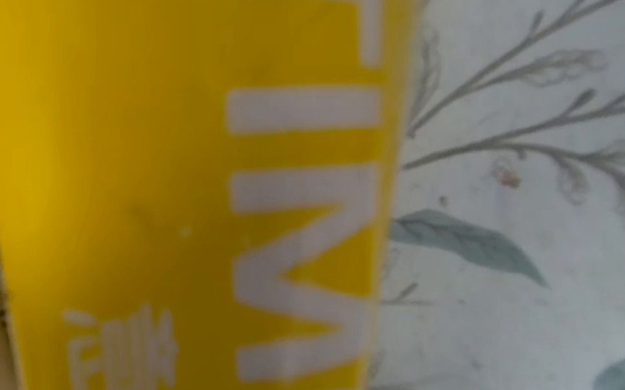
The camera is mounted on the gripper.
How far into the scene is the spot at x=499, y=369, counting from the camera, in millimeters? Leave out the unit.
107
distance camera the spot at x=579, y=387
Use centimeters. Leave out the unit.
11.0
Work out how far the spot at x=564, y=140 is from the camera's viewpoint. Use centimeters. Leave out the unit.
10.0
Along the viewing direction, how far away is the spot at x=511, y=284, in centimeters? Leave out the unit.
10.4
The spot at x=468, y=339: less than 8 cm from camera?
No
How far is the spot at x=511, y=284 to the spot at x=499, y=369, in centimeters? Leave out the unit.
1.9
